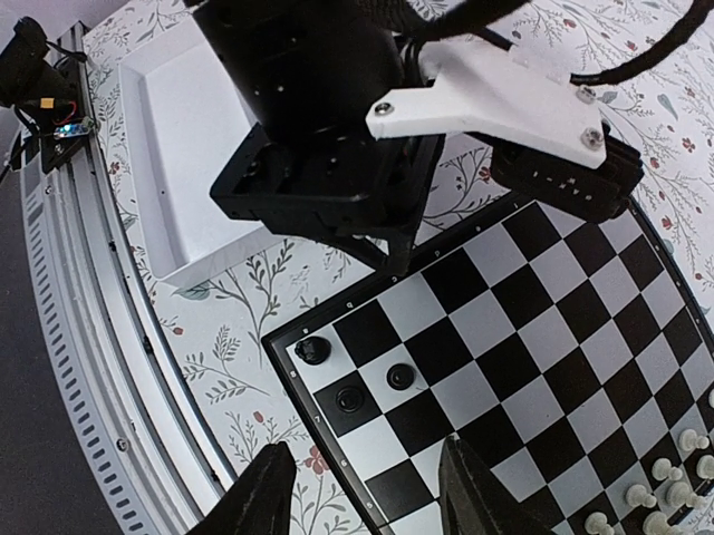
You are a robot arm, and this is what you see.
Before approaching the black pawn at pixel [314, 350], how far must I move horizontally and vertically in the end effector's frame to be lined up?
In the gripper's own frame, pointing the fingers straight at the black pawn at pixel [314, 350] calls for a shift of 27 mm to the left and 54 mm down.
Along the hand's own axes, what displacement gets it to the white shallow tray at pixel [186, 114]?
It needs 158 mm to the left, 82 mm up and 276 mm forward.
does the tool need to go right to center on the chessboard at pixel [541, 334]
Yes
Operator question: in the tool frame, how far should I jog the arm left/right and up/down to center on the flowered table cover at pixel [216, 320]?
The in-plane displacement from the gripper axis to the flowered table cover at pixel [216, 320] amounts to 101 mm to the left and 57 mm down.
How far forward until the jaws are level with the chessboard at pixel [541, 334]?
Close to 112 mm.
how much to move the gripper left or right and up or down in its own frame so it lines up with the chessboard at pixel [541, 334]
Aligning the claw with the chessboard at pixel [541, 334] in the gripper's frame takes 112 mm to the right and 43 mm down.
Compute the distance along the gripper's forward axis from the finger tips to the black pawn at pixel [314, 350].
Approximately 118 mm.
